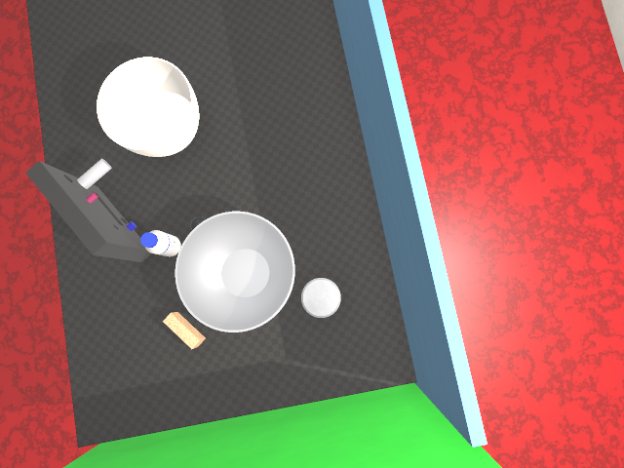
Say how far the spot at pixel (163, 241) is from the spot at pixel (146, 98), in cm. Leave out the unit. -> 37.2
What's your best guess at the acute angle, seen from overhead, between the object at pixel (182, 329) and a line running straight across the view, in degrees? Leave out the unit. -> 41
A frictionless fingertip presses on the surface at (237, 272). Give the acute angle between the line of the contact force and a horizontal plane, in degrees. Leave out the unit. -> 90
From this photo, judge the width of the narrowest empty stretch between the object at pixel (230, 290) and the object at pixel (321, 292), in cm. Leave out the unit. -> 4.0
